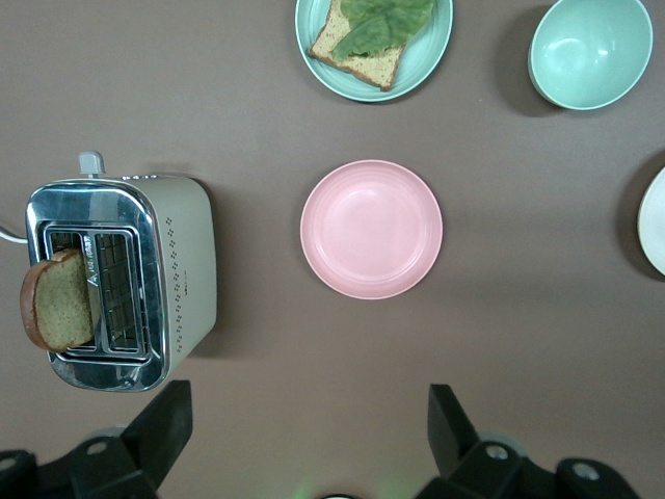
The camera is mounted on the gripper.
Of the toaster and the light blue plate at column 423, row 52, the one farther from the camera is the light blue plate.
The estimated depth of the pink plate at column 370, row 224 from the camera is 584 millimeters.
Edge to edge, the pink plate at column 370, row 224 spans 200 millimeters.
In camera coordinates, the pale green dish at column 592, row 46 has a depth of 499 millimeters.
